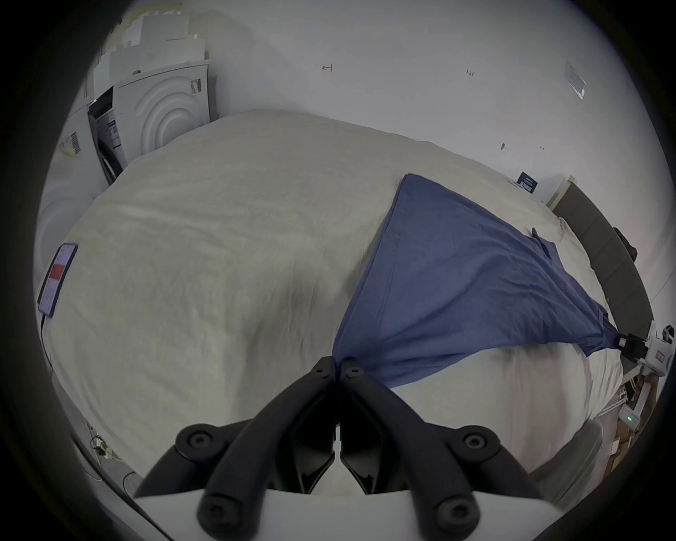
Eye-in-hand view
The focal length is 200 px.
the spot at pixel [217, 179] distance from viewpoint:
12in
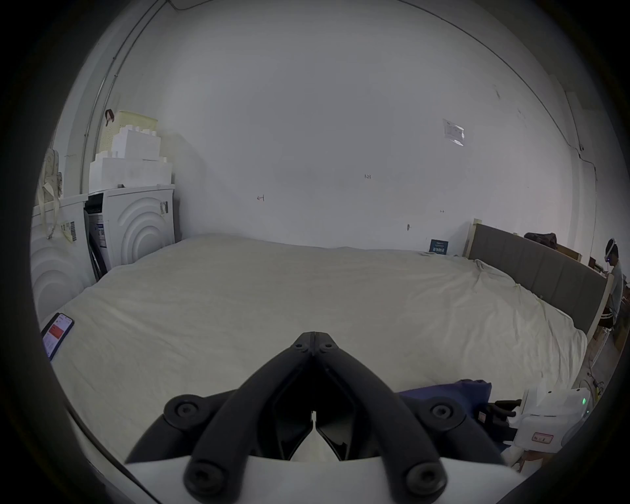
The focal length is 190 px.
the spot at pixel [329, 190] distance from viewpoint:
43in
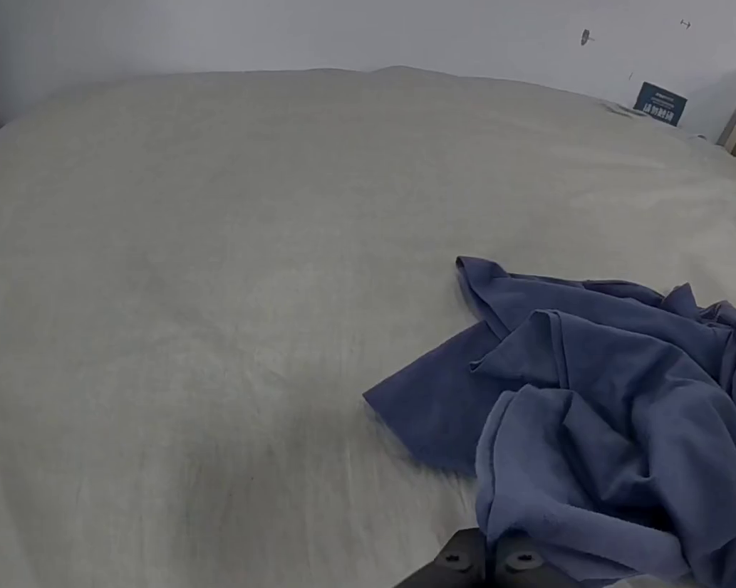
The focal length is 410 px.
the spot at pixel [354, 32] distance from viewpoint:
33in
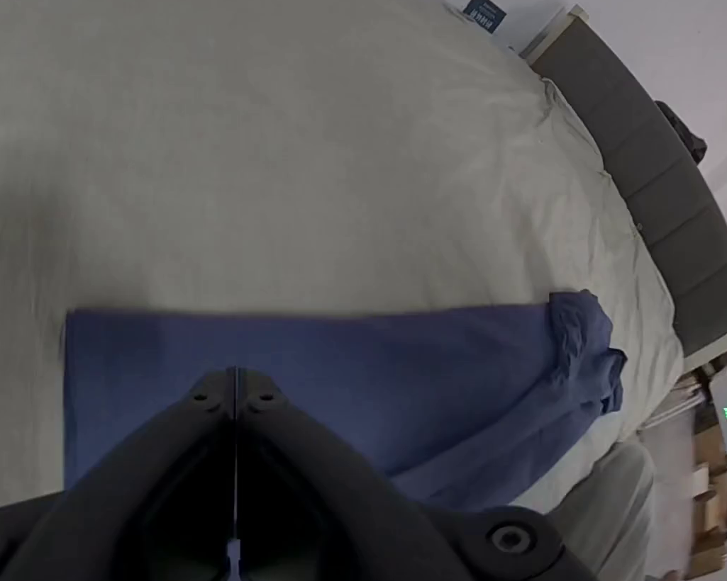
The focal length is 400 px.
the spot at pixel [10, 171] distance from viewpoint:
6in
